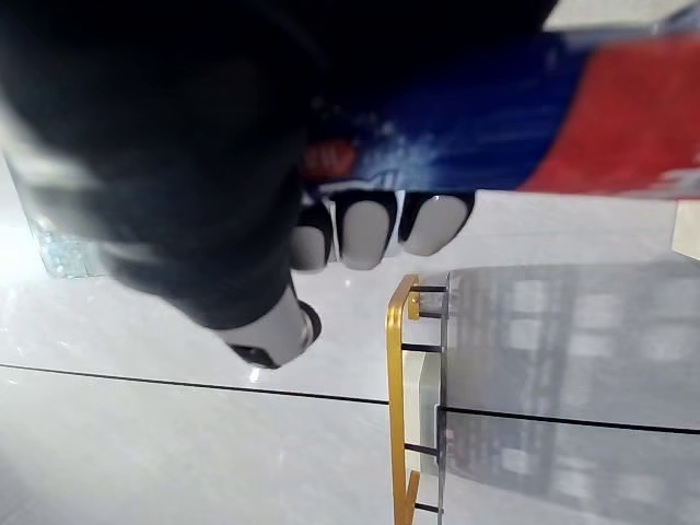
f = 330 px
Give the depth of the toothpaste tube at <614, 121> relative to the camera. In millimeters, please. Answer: The depth is 69 millimeters.
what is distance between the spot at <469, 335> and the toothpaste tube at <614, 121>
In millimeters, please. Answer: Roughly 330 millimeters in a straight line.
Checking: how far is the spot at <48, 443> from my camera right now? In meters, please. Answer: I'd estimate 0.752 meters.
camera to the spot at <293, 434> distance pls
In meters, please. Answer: Close to 0.510 meters.
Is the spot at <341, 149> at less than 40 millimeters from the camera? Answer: no
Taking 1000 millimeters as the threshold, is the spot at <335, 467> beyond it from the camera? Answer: no
